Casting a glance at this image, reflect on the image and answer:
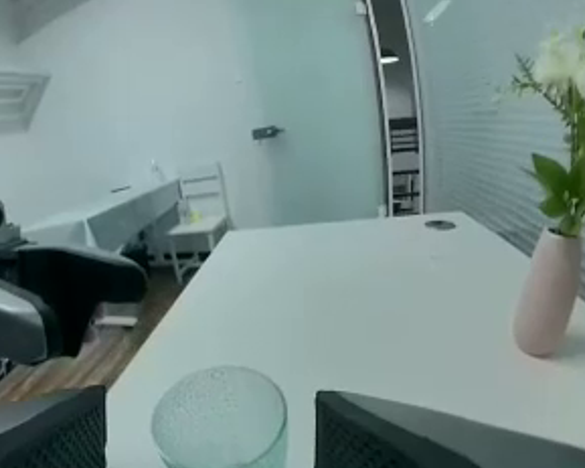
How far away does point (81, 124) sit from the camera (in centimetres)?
229.3

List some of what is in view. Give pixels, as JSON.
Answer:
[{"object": "cup", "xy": [221, 446]}, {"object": "small pink vase", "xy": [547, 292]}]

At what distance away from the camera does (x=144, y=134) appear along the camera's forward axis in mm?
2306

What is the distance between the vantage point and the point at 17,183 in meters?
2.22

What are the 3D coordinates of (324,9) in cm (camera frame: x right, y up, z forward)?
(30.2, 155.6, 193.3)

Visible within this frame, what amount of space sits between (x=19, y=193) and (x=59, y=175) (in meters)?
0.47

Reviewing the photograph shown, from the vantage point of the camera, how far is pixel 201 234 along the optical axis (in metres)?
2.27

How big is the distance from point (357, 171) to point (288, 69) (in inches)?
34.72

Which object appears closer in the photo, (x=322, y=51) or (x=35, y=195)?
(x=322, y=51)

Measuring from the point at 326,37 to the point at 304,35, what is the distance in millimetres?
155

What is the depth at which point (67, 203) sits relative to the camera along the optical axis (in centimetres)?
253.8

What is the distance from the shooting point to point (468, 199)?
935mm

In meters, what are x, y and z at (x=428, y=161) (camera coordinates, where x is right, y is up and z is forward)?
(0.564, 0.295, 1.265)

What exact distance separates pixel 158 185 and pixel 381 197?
5.597 ft

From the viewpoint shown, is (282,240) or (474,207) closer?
(282,240)

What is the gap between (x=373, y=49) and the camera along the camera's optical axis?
201.4cm

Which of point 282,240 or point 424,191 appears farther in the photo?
point 424,191

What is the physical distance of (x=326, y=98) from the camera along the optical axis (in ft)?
7.04
